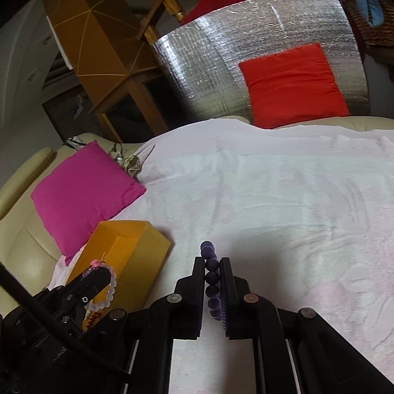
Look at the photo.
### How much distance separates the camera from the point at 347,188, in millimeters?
223 mm.

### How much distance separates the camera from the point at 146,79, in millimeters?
836 mm.

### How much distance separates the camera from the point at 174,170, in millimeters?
619 mm.

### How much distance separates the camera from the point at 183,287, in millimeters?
87 mm.

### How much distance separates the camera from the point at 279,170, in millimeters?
342 mm.

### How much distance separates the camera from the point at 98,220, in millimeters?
541 mm.

